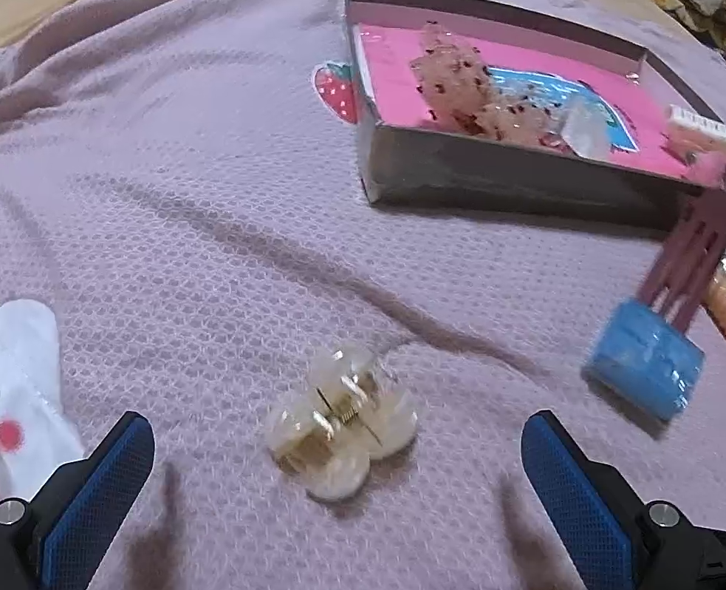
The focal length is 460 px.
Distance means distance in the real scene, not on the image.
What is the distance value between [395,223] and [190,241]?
0.277 feet

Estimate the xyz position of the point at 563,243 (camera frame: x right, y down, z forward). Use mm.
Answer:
(94, -24, 197)

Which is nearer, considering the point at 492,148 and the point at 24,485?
the point at 24,485

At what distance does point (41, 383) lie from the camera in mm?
133

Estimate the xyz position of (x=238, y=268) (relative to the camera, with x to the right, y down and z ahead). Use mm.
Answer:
(-46, -10, 164)

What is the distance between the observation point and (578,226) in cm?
20.6

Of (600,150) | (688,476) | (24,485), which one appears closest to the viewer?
(24,485)

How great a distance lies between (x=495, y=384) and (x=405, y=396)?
0.034m

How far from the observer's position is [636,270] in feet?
0.645

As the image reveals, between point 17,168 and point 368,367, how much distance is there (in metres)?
0.214

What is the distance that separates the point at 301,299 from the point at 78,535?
111mm

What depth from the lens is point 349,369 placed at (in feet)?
0.445

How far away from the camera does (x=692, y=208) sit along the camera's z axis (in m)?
0.188

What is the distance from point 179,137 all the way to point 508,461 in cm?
20.8

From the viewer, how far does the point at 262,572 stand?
112 mm

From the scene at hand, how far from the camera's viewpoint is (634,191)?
0.632 ft

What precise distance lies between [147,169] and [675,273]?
0.261 metres

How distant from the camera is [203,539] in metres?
0.115

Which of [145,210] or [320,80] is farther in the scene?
[320,80]

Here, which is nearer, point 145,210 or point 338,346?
point 338,346

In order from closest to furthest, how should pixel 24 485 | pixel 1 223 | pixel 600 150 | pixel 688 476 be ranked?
1. pixel 24 485
2. pixel 688 476
3. pixel 1 223
4. pixel 600 150

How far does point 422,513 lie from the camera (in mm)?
126

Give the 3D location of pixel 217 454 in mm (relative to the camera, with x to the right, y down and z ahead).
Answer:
(-44, 49, 129)
